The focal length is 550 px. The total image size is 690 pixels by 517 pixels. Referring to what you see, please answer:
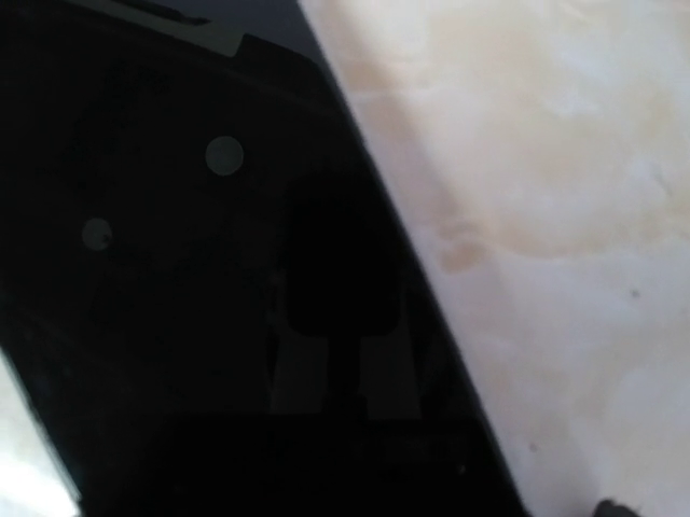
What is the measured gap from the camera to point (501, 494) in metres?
0.092

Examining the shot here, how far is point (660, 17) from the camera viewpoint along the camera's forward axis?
3.40 inches

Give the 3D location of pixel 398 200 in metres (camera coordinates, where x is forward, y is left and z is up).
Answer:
(0.089, -0.010, 0.009)

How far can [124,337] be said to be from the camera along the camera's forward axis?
89 mm

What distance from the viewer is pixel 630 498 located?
0.308 feet

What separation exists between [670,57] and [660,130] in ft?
0.046

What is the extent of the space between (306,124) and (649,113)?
6.0 centimetres

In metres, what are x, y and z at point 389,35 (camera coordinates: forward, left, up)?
(0.087, -0.008, 0.037)

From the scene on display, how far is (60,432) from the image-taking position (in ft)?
0.296

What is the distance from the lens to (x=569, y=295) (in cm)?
9.0

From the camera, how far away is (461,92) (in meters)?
0.087

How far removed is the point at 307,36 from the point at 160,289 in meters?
0.048

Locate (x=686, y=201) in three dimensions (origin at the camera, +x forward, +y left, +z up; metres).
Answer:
(0.089, -0.063, 0.010)

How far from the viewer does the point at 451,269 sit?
90mm

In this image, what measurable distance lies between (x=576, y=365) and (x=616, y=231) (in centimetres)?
2.5

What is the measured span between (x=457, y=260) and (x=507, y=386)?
0.078 feet

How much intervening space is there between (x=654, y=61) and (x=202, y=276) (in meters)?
0.087

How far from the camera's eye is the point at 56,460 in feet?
0.299
